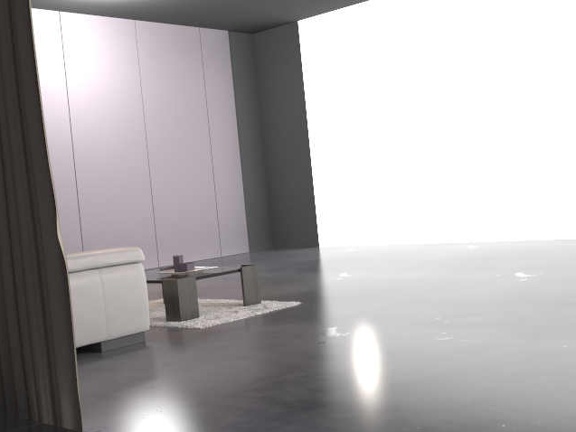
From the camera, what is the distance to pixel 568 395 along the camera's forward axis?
261 centimetres

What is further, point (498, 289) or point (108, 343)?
point (498, 289)

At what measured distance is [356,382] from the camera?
309 centimetres

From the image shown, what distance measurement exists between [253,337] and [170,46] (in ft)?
21.4

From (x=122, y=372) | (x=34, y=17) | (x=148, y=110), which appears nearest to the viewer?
(x=122, y=372)

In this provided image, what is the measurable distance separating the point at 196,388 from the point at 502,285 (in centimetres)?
274

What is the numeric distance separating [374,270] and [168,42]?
181 inches

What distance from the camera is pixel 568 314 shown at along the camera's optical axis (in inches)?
158

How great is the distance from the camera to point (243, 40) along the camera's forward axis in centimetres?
1100

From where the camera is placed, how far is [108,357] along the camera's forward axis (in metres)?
4.18

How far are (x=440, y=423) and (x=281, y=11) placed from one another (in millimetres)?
8086

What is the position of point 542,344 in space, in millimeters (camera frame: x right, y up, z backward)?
(1093, -554, -3405)

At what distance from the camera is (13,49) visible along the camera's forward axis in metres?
2.07

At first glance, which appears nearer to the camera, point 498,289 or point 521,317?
point 521,317

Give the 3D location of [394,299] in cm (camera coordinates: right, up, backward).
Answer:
(69, -54, -517)

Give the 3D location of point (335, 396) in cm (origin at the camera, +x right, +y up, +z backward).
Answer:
(18, -66, -292)

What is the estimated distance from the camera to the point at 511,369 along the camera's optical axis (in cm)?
304

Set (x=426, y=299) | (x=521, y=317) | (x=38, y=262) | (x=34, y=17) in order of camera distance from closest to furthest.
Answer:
(x=38, y=262)
(x=521, y=317)
(x=426, y=299)
(x=34, y=17)

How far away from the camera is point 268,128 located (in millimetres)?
11087

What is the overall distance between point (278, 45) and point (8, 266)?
9.01m

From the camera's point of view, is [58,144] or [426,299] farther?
[58,144]

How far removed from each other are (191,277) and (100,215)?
441cm

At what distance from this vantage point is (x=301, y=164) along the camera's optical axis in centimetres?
1071
